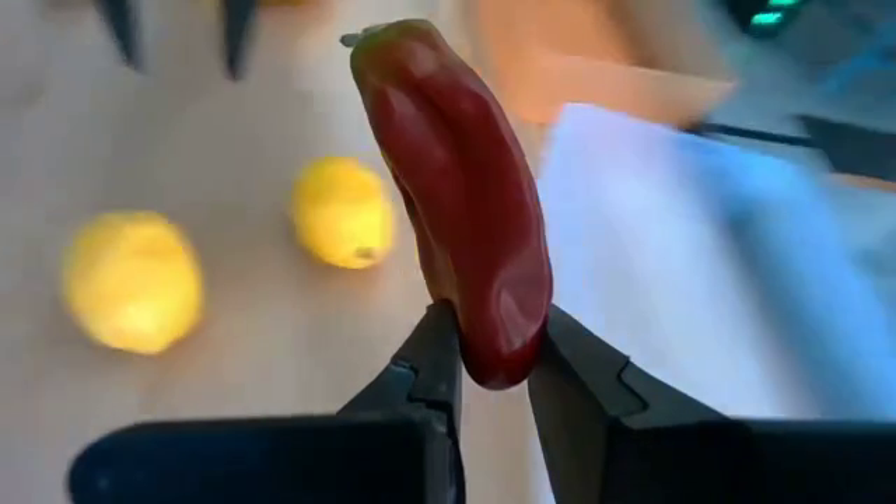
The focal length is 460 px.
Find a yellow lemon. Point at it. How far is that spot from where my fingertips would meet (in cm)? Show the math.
Where the fingertips would meet: at (492, 330), depth ~ 10.9 cm
Yellow lemon: at (132, 277), depth ~ 17.8 cm
Forward = object depth - fingertip depth = 17.8 - 10.9 = 6.9 cm
Right of the fingertips ~ -13.5 cm
Down from the fingertips ~ -0.9 cm
Total distance = sqrt(forward**2 + right**2 + down**2) = sqrt(6.9**2 + (-13.5)**2 + (-0.9)**2) = 15.2 cm
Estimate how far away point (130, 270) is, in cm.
17.9
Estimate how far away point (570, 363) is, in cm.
7.5
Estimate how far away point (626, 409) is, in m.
0.061
